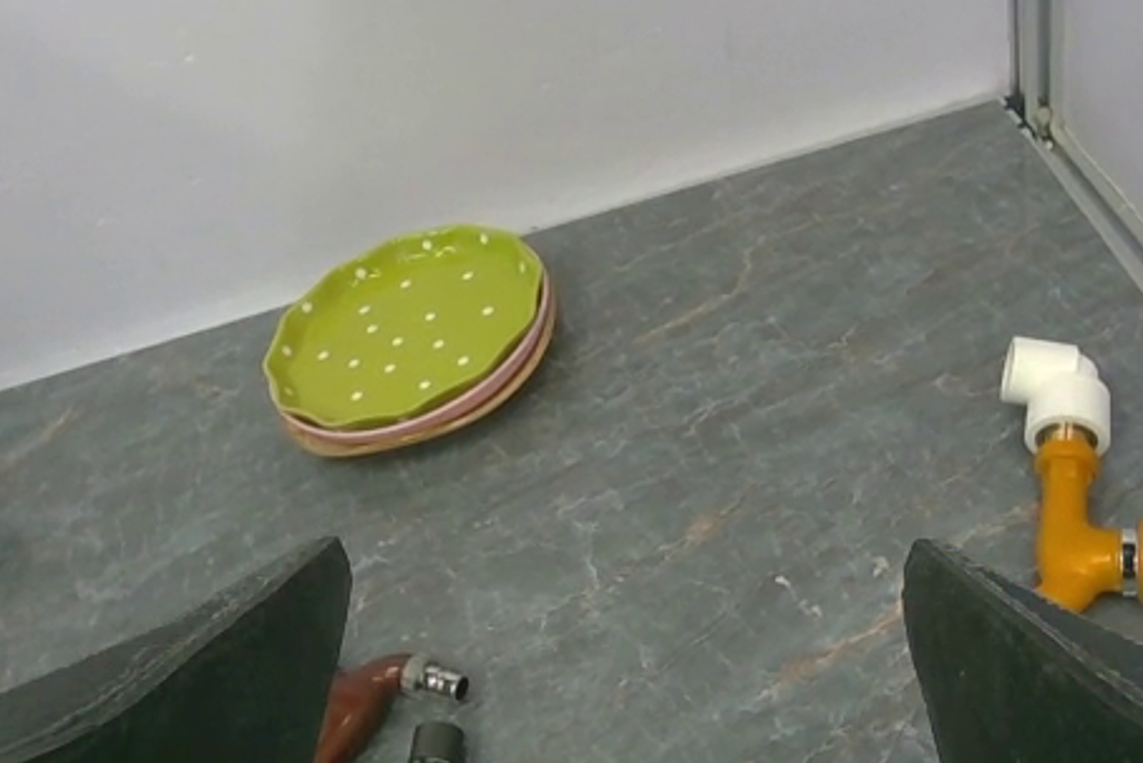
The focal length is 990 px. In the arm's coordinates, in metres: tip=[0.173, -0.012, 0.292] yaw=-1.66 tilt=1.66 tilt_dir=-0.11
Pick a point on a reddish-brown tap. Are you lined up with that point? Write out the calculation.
Reddish-brown tap: at (363, 696)
Going straight down, the gripper lands: below the picture
Error right in the picture: about -0.215 m
Error up in the picture: about 0.157 m
Picture right, in the arm's axes = (cos(yaw), sin(yaw)) = (cos(-1.66), sin(-1.66)) = (-0.089, -0.996)
Picture up, in the arm's axes = (-sin(yaw), cos(yaw)) = (0.996, -0.089)
Move = error right * picture right + error up * picture up = -0.215 * (-0.089, -0.996) + 0.157 * (0.996, -0.089) = (0.176, 0.200) m
New position = tip + move = (0.173, -0.012) + (0.176, 0.200) = (0.349, 0.188) m
Distance to move = sqrt(0.176^2 + 0.200^2) = 0.266 m
Lined up (within 0.02 m)? 0.266 >= 0.02, so no
